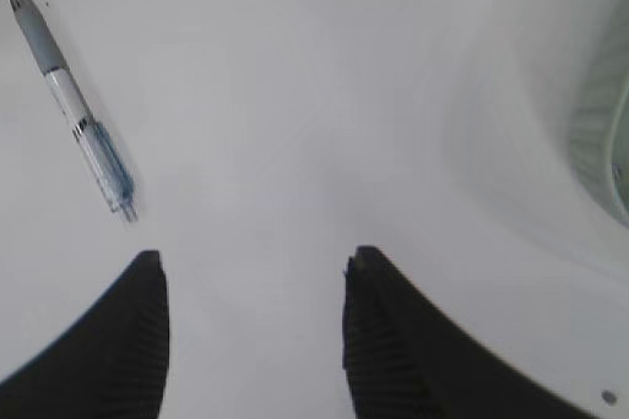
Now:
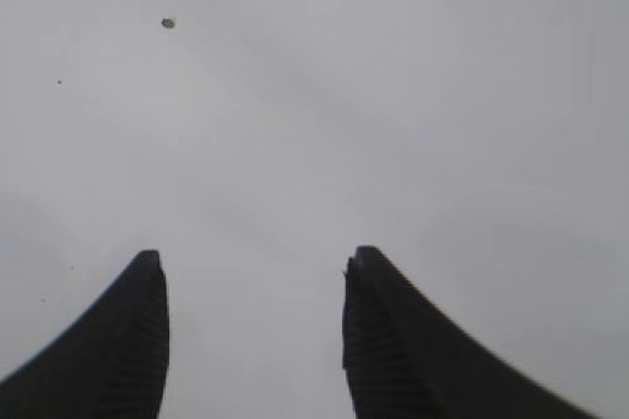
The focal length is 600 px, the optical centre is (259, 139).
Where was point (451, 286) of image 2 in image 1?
out of view
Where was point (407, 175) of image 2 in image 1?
out of view
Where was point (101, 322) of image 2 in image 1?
on the gripper
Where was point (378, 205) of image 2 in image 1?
out of view
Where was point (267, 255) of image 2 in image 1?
out of view
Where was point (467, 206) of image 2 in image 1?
out of view
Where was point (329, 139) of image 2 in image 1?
out of view
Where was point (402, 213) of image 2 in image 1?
out of view
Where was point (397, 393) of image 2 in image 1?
on the gripper
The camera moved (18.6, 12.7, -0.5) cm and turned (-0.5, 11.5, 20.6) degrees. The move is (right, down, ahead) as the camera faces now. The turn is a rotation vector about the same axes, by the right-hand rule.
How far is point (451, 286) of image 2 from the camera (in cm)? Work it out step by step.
In image 1: out of view, so can't triangulate
Depth by eye ~ 32.7 cm
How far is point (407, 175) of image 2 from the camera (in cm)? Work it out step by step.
In image 1: out of view, so can't triangulate
Depth by eye ~ 32.2 cm
